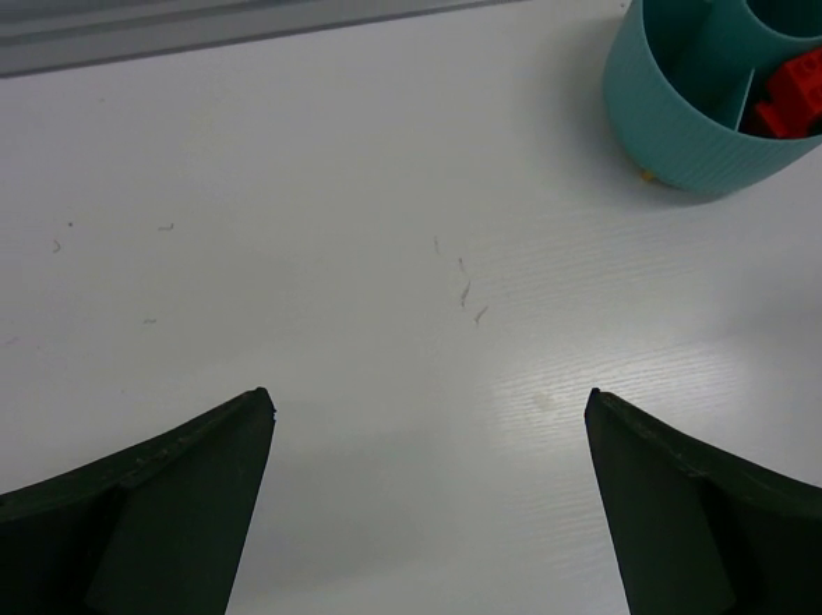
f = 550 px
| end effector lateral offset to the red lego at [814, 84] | 7.9 inches to the right. |
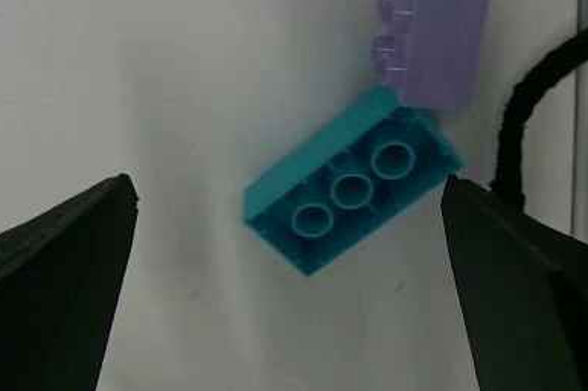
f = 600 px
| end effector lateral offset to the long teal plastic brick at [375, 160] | 1.0 inches to the right. |
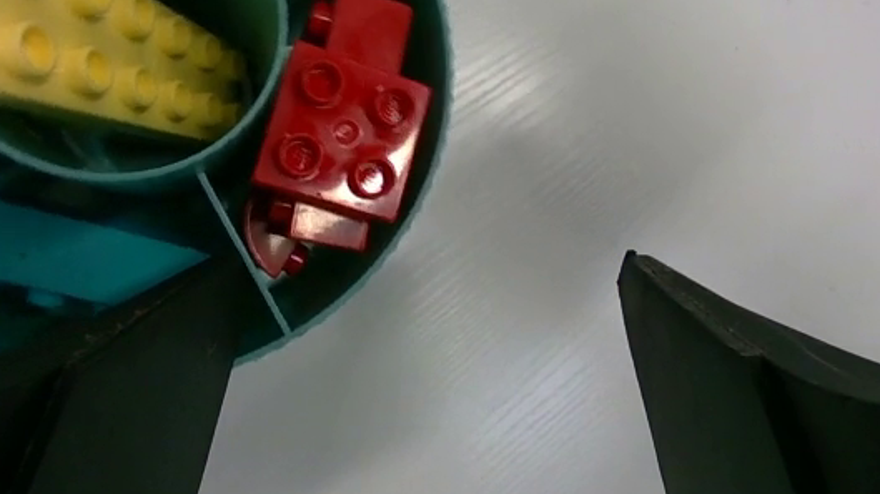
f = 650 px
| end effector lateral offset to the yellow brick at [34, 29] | 2.6 inches to the left. |
